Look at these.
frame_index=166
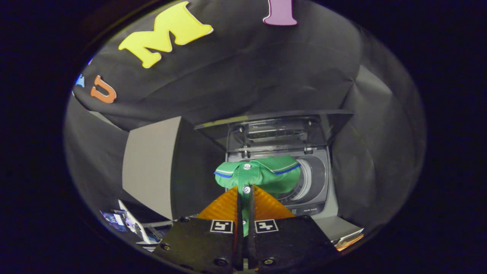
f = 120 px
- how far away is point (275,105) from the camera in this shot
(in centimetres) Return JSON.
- {"estimate_cm": 85.6}
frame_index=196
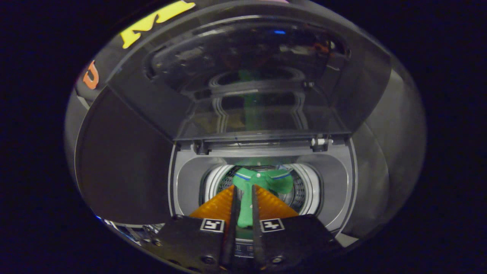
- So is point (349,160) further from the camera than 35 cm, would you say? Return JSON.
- {"estimate": false}
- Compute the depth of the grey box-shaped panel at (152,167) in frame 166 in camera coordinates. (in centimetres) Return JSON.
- {"estimate_cm": 24.8}
